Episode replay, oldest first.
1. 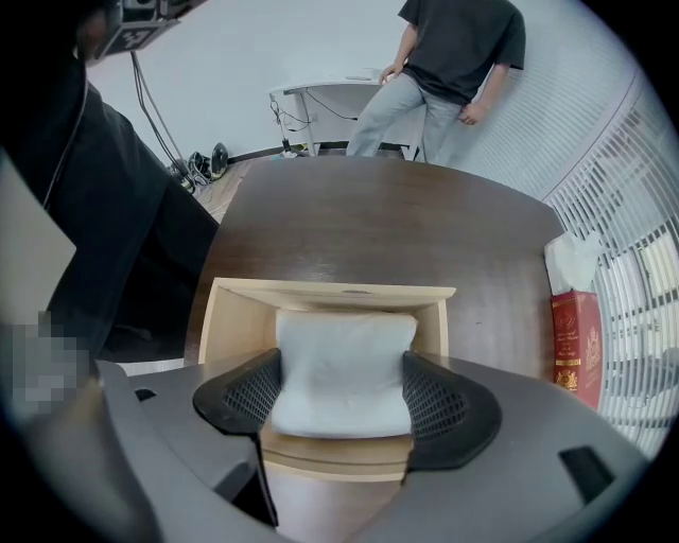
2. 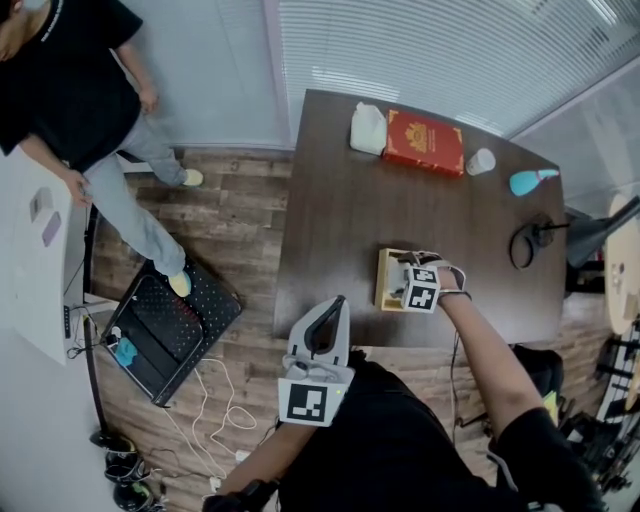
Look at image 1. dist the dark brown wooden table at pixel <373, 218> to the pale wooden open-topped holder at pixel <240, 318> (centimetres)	18.5
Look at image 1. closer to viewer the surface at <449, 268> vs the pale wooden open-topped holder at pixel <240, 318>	pale wooden open-topped holder at pixel <240, 318>
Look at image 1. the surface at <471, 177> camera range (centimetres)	23.2
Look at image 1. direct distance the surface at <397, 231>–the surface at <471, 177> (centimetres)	22.8
